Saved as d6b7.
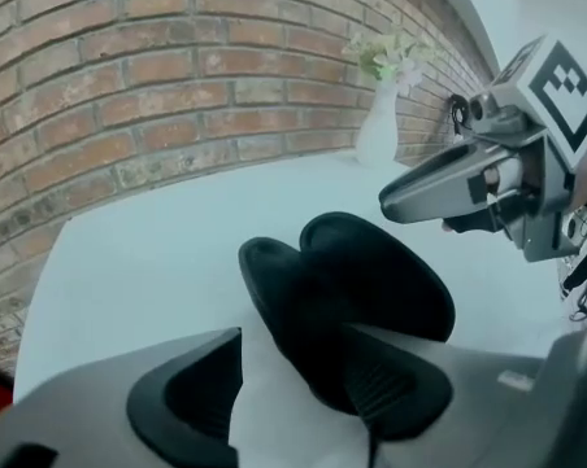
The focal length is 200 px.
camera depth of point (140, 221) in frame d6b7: 254 mm.
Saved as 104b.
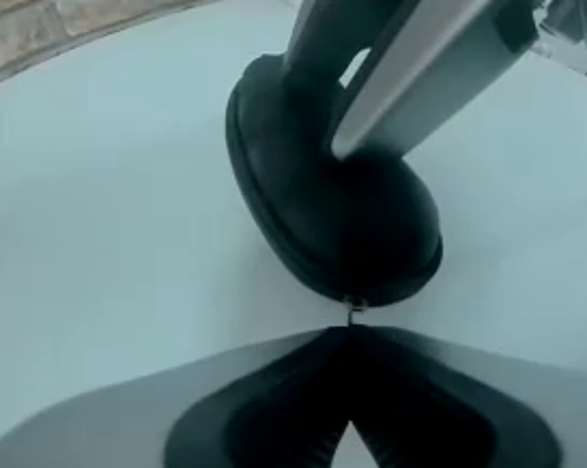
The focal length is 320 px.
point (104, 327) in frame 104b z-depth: 147 mm.
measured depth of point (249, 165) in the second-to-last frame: 429 mm.
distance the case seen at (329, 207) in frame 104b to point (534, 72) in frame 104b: 336 mm.
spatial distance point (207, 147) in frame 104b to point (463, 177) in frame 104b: 172 mm.
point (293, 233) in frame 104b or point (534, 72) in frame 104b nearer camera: Point (293, 233) in frame 104b.
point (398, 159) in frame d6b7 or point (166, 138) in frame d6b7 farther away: Point (398, 159) in frame d6b7.
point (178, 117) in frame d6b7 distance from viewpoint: 292 mm.
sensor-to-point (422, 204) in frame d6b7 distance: 118 mm.
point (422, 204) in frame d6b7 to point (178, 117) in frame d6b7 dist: 393 mm.
